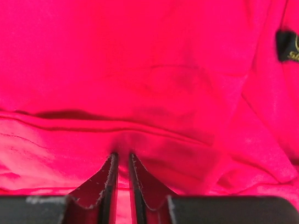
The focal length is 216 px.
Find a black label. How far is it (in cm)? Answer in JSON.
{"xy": [286, 45], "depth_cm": 11.1}
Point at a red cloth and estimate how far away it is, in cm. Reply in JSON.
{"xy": [112, 68], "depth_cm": 13.3}
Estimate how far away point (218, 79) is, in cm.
12.7
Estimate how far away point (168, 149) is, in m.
0.152
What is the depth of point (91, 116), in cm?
14.6
